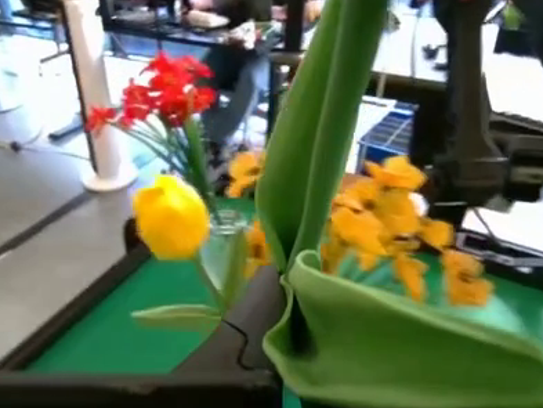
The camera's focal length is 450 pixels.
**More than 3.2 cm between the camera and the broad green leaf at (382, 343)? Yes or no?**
yes

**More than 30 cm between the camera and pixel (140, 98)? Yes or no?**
yes

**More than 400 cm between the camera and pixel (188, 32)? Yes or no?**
no

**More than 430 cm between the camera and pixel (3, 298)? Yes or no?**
no

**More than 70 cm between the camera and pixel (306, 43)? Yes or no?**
yes

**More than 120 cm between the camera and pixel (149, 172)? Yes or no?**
yes

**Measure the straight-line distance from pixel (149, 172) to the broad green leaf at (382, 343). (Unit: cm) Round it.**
267

